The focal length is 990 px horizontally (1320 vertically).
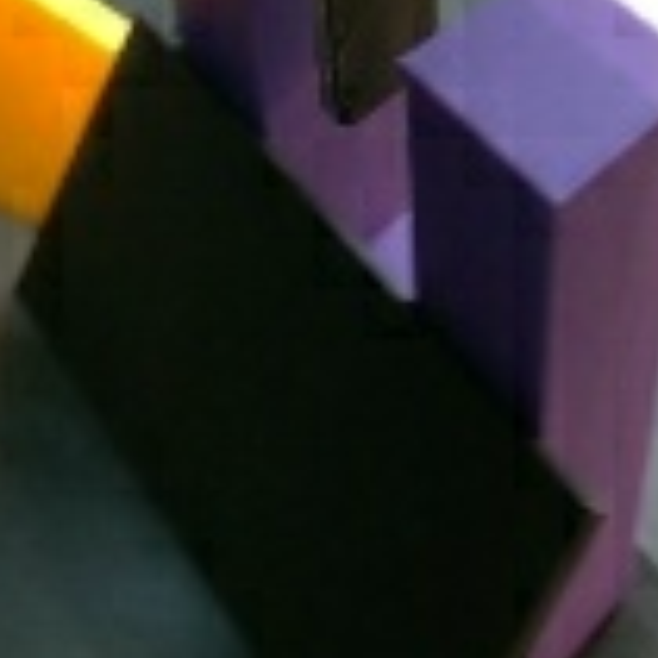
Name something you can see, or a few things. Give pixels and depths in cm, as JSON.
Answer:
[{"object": "fixture", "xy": [310, 517], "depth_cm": 15.7}]

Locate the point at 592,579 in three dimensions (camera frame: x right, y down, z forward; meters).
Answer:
(0.050, 0.035, 0.178)

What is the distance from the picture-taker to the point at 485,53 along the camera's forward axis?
133mm

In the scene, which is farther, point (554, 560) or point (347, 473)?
point (347, 473)

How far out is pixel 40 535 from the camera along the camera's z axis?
0.485ft

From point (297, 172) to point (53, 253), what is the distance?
5.1 cm

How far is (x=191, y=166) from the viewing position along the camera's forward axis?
0.184m

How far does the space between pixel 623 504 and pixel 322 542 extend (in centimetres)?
5.7

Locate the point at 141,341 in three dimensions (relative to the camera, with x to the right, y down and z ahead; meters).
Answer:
(-0.033, 0.002, 0.186)

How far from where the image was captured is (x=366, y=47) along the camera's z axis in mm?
162

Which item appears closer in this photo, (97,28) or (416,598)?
(416,598)

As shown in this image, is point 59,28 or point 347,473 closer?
point 347,473

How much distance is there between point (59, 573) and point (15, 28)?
0.110 meters

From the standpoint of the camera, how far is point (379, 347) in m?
0.154

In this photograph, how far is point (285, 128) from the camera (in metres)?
0.184

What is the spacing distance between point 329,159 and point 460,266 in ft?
0.195

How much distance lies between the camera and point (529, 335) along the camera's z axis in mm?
132

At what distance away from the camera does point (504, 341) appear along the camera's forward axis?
0.137 m
